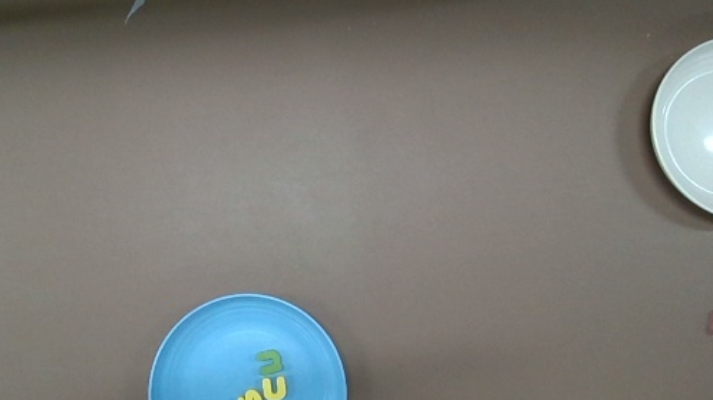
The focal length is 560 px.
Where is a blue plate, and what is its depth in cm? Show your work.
Pixel: (246, 382)
Edges: (149, 394), (346, 394)
Apparent size = 346 - 149 = 197 px
Real size ≈ 19.8 cm
Distance = focal length · real size / apparent size = 560 · 19.8 / 197 = 56.3 cm
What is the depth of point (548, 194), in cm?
59.5
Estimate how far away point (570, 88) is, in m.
0.608
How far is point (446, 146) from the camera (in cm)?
60.3
